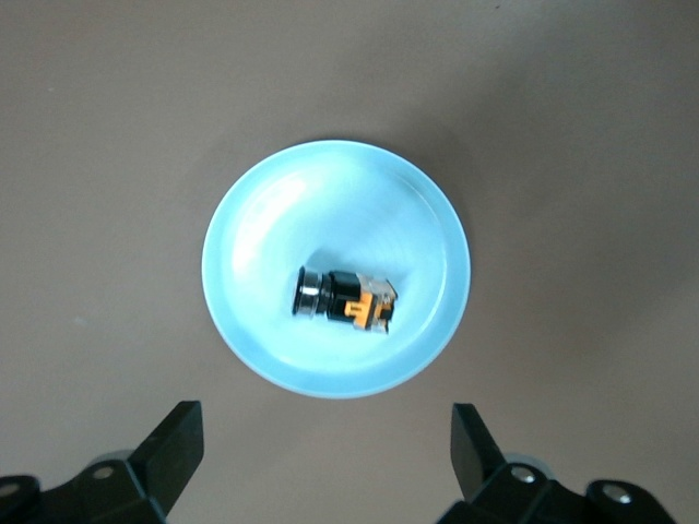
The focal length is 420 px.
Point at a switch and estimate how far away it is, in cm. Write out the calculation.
Pixel: (344, 300)
Endpoints: (296, 286), (393, 309)
Apparent size = √((393 − 296)² + (309 − 286)²) = 100 px
Real size ≈ 6.5 cm
Depth = focal length × real size / apparent size = 420 × 6.5 / 100 = 27.3 cm
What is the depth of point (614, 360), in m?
0.330
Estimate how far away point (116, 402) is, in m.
0.340
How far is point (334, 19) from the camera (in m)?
0.266
